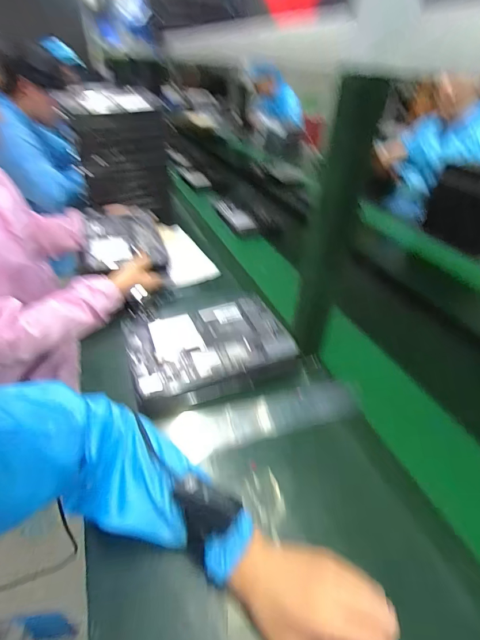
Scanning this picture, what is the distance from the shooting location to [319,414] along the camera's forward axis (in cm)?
50.5

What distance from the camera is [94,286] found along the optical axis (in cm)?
66.8

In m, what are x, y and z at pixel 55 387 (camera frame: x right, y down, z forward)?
(-0.201, 0.073, 0.368)

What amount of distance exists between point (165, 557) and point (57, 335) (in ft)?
1.39

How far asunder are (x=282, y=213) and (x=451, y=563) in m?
1.28

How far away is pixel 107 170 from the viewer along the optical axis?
1.01 m

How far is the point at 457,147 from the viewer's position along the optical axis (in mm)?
1322

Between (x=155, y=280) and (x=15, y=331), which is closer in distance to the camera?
(x=15, y=331)

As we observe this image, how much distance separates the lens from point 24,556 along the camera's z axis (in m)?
1.04

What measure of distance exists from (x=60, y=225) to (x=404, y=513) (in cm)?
106.6

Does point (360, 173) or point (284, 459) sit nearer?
point (284, 459)

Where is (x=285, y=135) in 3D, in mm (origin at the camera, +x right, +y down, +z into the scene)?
(298, -1200, 2200)

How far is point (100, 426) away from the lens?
0.39 m

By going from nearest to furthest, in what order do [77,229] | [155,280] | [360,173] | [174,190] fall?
[155,280], [77,229], [174,190], [360,173]

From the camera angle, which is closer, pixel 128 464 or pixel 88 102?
pixel 128 464

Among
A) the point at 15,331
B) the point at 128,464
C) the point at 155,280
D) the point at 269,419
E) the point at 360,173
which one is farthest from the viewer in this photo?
the point at 360,173

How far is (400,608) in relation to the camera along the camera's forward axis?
1.049 ft

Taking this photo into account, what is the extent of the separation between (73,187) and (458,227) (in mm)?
1348

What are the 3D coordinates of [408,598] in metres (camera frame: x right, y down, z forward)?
(0.161, 0.266, 0.323)

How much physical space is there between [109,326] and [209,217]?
58.7 centimetres

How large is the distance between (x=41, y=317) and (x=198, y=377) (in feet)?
1.14

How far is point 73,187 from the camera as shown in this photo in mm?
1285

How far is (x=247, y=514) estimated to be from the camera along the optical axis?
13.33 inches
